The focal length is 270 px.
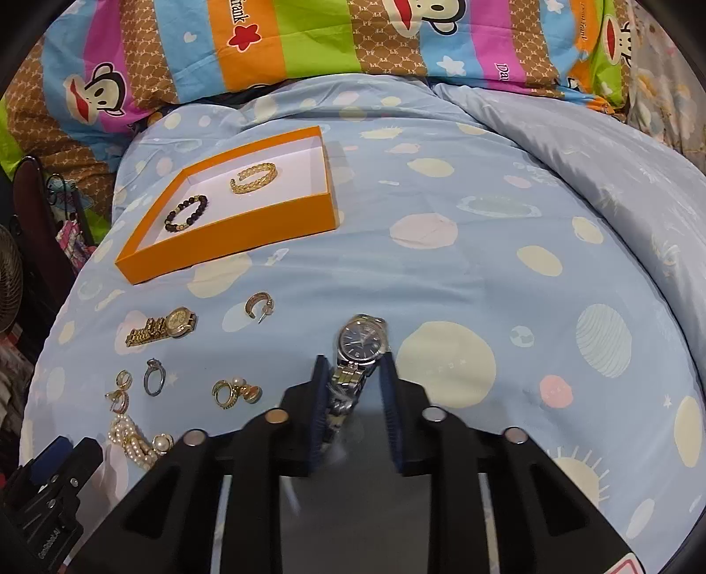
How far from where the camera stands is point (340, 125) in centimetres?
37.7

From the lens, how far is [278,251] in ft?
0.606

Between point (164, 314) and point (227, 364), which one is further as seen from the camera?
point (164, 314)

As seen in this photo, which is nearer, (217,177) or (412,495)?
(412,495)

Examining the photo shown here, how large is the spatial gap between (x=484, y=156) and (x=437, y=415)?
30.2 centimetres

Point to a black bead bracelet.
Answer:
(186,213)

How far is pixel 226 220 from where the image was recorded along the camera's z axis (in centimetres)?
17.3

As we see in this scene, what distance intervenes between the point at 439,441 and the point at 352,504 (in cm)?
5.4

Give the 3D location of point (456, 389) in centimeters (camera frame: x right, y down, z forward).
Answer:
(4.6, 4.1, 11.2)

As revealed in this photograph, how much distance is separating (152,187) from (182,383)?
1.479 feet

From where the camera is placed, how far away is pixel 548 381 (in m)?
0.103

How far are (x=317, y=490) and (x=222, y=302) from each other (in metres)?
0.127

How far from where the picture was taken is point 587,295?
0.128 metres

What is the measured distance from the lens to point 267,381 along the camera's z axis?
0.127 metres

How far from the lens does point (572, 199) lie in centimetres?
19.7

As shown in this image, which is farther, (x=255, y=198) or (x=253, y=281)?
(x=255, y=198)

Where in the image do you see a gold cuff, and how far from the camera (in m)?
[253,177], 0.286 m

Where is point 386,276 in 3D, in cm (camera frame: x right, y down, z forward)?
(1.9, -1.2, 15.9)

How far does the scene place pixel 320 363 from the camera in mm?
113
